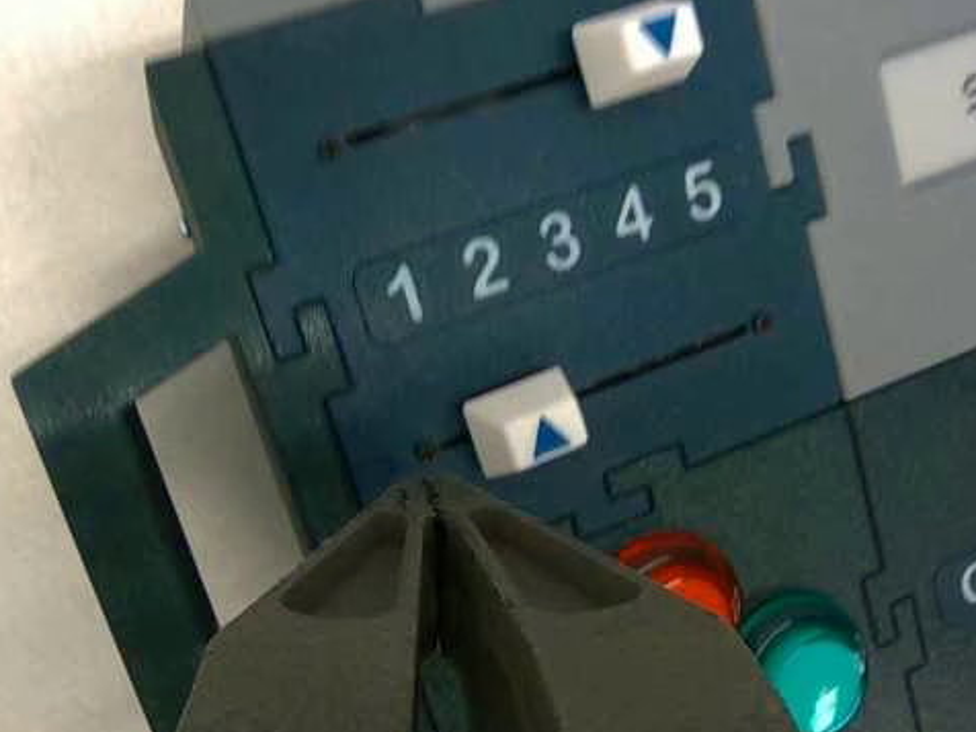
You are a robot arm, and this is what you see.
the bottom slider grasp width (centimetres): 2
